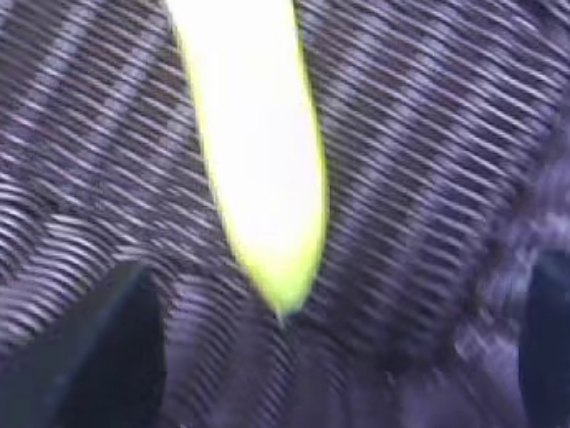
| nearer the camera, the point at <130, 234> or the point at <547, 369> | the point at <547, 369> |
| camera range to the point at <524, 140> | 27.1 cm |
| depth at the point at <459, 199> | 27.3 cm |
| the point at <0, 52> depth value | 26.2 cm |
